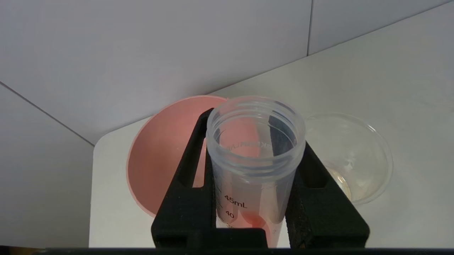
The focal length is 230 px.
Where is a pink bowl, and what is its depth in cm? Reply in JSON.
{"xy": [161, 139], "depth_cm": 29.7}
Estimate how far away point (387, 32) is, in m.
0.369
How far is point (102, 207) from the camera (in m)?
0.320
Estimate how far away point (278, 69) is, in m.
0.377
